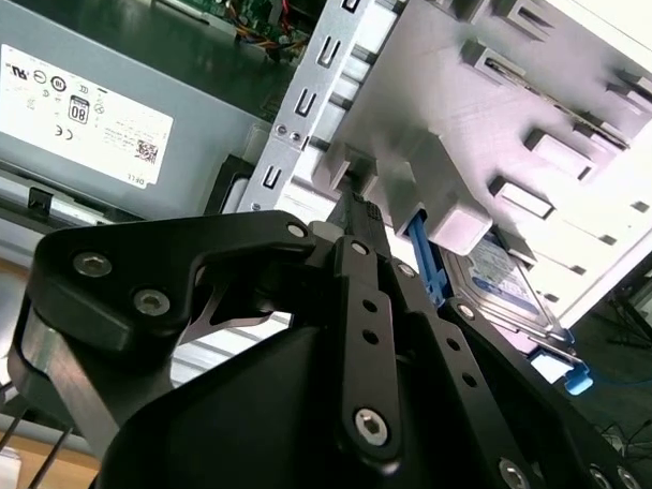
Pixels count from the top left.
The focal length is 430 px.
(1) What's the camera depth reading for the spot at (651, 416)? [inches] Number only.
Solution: 67.4
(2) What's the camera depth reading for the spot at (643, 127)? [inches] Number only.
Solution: 13.4
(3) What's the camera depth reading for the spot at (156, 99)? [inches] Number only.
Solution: 7.6
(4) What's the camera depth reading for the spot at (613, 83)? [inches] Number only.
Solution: 12.7
